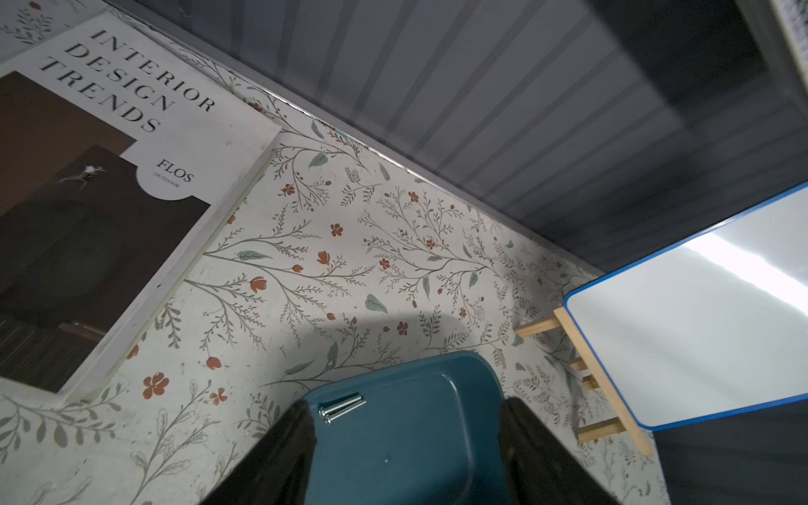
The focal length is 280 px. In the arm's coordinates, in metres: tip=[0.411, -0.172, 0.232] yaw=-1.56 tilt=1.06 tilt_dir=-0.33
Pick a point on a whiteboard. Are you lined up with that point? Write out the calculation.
Whiteboard: at (691, 323)
Spot straight below the gripper: (283, 413)
Offset right in the picture ≈ 0.426 m
Offset up in the picture ≈ 0.092 m
Picture right, in the arm's axes = (cos(yaw), sin(yaw)) = (cos(-1.56), sin(-1.56)) = (0.011, -1.000)
Picture up, in the arm's axes = (-sin(yaw), cos(yaw)) = (1.000, 0.011)
Move = offset right × picture right + offset up × picture up = 0.426 × (0.011, -1.000) + 0.092 × (1.000, 0.011) = (0.097, -0.425) m
Target = tip + move = (0.411, -0.172) + (0.097, -0.425) = (0.508, -0.597) m
Length of the move = √(0.097² + (-0.425)²) = 0.436 m
Lined up (within 0.02 m)? 0.436 ≥ 0.02, so no
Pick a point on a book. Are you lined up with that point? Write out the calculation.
Book: at (136, 153)
Spot straight below the gripper: (283, 413)
Offset right in the picture ≈ -0.157 m
Offset up in the picture ≈ 0.176 m
Picture right, in the arm's axes = (cos(yaw), sin(yaw)) = (cos(-1.56), sin(-1.56)) = (0.011, -1.000)
Picture up, in the arm's axes = (-sin(yaw), cos(yaw)) = (1.000, 0.011)
Move = offset right × picture right + offset up × picture up = -0.157 × (0.011, -1.000) + 0.176 × (1.000, 0.011) = (0.174, 0.159) m
Target = tip + move = (0.411, -0.172) + (0.174, 0.159) = (0.585, -0.013) m
Length of the move = √(0.174² + 0.159²) = 0.236 m
Lined up (within 0.02 m)? 0.236 ≥ 0.02, so no
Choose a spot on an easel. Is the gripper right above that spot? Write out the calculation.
Easel: at (624, 423)
Spot straight below the gripper: (283, 413)
Offset right in the picture ≈ 0.428 m
Offset up in the picture ≈ -0.011 m
Picture right, in the arm's axes = (cos(yaw), sin(yaw)) = (cos(-1.56), sin(-1.56)) = (0.011, -1.000)
Picture up, in the arm's axes = (-sin(yaw), cos(yaw)) = (1.000, 0.011)
Move = offset right × picture right + offset up × picture up = 0.428 × (0.011, -1.000) + (-0.011) × (1.000, 0.011) = (-0.006, -0.428) m
Target = tip + move = (0.411, -0.172) + (-0.006, -0.428) = (0.405, -0.600) m
Length of the move = √((-0.006)² + (-0.428)²) = 0.428 m
Lined up (within 0.02 m)? 0.428 ≥ 0.02, so no
